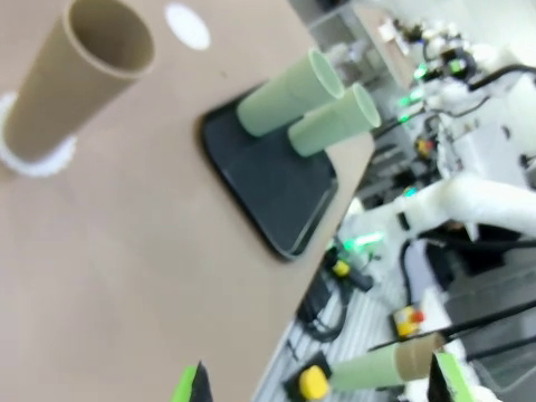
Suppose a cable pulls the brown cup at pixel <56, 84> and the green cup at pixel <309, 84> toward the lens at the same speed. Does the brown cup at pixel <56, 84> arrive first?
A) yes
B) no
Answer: A) yes
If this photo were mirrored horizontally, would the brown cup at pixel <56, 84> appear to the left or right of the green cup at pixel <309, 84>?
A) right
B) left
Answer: A) right
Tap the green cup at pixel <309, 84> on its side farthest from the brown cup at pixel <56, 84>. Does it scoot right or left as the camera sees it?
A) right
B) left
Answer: B) left
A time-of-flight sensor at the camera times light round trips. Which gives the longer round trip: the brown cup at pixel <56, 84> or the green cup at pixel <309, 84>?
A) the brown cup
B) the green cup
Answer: B) the green cup
